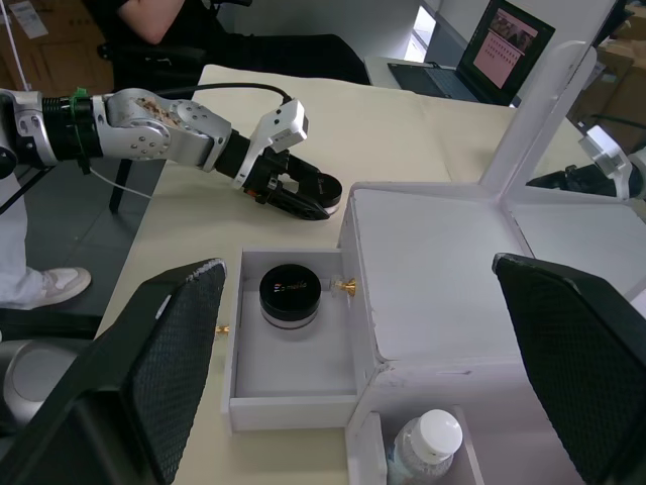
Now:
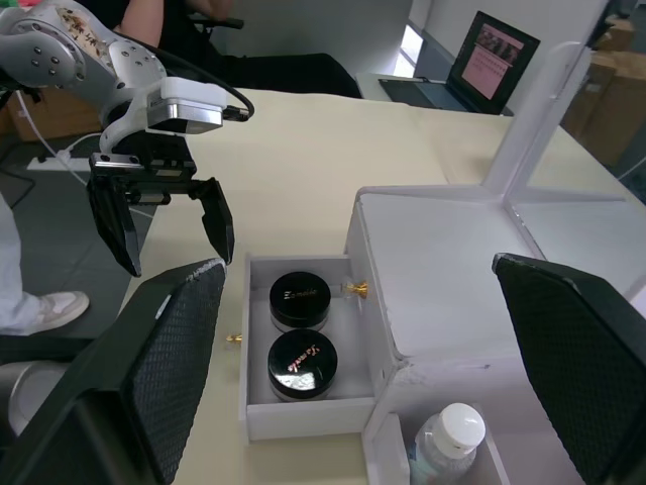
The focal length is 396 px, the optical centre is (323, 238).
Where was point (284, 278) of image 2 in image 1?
[275, 270]
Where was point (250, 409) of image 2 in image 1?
[235, 402]
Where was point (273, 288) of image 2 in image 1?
[263, 280]
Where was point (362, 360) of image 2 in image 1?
[350, 355]
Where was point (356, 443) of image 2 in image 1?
[340, 436]
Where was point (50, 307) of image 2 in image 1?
[53, 283]
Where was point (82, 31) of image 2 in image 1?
moved
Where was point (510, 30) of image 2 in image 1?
[524, 17]
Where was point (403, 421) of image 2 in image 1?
[383, 421]
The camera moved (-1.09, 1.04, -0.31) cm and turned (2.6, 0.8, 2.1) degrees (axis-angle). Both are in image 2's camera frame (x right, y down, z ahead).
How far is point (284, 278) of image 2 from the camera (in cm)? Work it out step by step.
Same point in image 1: (275, 270)
Lens distortion: small
With the camera's turn undone = (275, 270) rotated by (-2.6, -0.8, -2.1) degrees = (271, 290)
Parallax in x = 271 − 284 = -13 px
Pixels from centre = 271 − 323 = -52 px
Depth = (focal length × move right − pixels from centre × move ahead) / parallax = (396 × (-1.09) − (-52) × (-0.31)) / (-13) = (-431.64 − 16.12) / (-13) = -447.76 / (-13) = 34.4 cm
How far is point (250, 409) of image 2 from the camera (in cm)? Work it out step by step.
Same point in image 1: (235, 402)
Lens distortion: small
With the camera's turn undone = (235, 402) rotated by (-2.6, -0.8, -2.1) degrees = (234, 427)
Parallax in y = 427 − 409 = 18 px
Pixels from centre = 427 − 238 = 189 px
Depth = (focal length × move down − pixels from centre × move ahead) / parallax = (396 × 1.04 − 189 × (-0.31)) / 18 = (411.84 − (-58.59)) / 18 = 470.43 / 18 = 26.1 cm
